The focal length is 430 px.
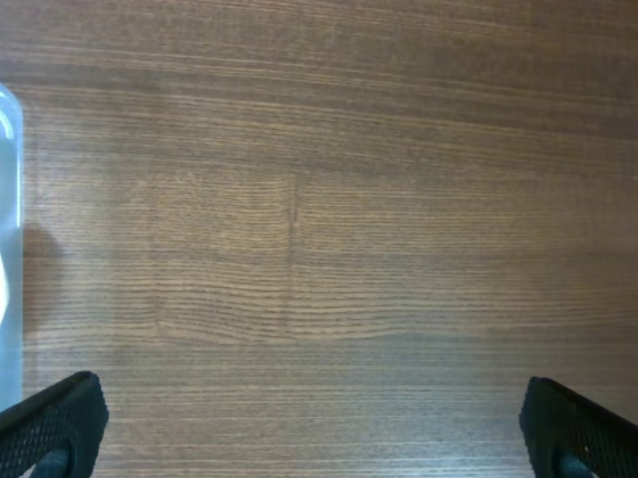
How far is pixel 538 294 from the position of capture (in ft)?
0.944

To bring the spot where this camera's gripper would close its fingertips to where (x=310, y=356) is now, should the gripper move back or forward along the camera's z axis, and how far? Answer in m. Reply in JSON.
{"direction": "forward", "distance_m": 0.163}

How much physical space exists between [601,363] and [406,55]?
9.66 inches

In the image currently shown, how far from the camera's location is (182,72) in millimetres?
257

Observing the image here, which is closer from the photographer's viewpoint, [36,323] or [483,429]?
[36,323]

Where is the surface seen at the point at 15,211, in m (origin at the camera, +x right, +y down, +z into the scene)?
(-0.165, -0.015, 0.230)

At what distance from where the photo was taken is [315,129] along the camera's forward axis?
269 mm

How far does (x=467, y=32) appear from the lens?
294 millimetres

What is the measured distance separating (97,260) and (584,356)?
31.4 cm

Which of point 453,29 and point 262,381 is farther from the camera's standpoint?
point 453,29

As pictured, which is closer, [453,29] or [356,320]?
[356,320]

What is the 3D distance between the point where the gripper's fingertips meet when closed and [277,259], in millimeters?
167

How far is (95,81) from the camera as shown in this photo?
9.75 inches

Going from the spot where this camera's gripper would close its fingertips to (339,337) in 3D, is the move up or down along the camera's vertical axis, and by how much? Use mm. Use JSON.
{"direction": "down", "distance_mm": 25}

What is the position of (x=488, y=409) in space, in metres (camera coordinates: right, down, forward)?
(0.108, 0.109, 0.275)

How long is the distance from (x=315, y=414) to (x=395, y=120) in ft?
0.624

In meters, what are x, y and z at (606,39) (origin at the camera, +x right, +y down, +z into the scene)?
(0.210, -0.146, 0.315)

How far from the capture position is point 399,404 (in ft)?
0.869

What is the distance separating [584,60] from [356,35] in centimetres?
16.9

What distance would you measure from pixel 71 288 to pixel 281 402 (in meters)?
0.135

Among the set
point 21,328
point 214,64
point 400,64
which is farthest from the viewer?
point 400,64

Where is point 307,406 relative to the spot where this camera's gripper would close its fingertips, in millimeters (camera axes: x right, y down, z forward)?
(-5, 65, 160)

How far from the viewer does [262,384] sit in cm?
25.1

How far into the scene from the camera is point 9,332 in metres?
0.222

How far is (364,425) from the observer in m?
0.260

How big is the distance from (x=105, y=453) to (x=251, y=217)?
6.06 inches

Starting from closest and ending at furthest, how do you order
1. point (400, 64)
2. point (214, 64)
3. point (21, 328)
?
point (21, 328) < point (214, 64) < point (400, 64)
